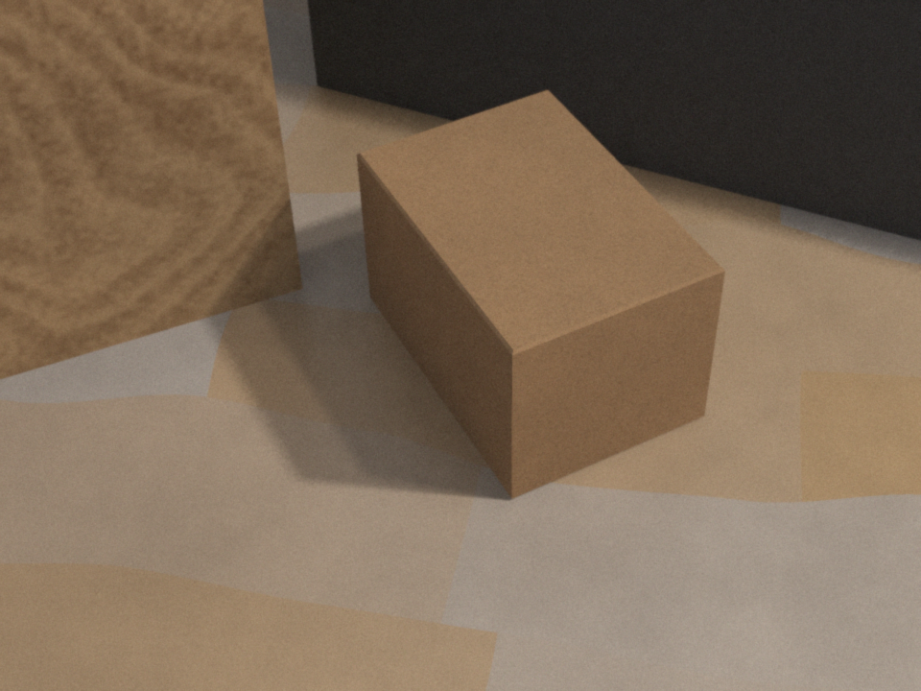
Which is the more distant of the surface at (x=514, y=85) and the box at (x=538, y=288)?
surface at (x=514, y=85)
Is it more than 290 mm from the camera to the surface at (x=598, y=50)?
Yes
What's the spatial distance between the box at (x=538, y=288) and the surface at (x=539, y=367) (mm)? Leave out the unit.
22
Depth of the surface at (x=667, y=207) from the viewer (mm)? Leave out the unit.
485
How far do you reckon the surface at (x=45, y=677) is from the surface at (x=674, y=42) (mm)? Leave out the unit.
267
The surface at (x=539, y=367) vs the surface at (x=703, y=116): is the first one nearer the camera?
Yes
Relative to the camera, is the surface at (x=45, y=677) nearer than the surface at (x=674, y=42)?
Yes
